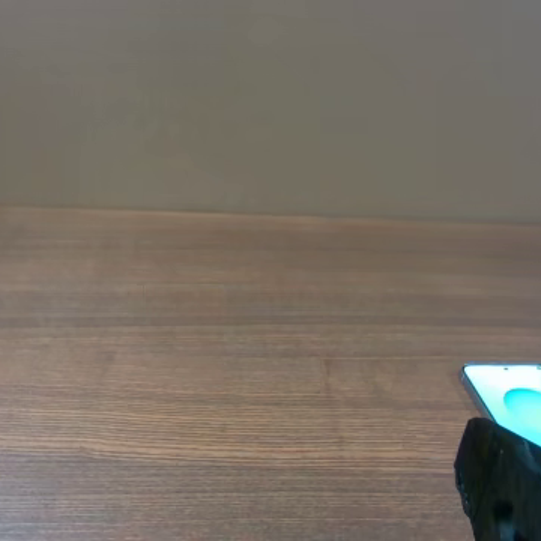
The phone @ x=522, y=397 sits 34 centimeters from the gripper's fingertips.
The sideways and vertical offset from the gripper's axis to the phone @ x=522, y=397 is 22 centimeters to the right and 16 centimeters down.
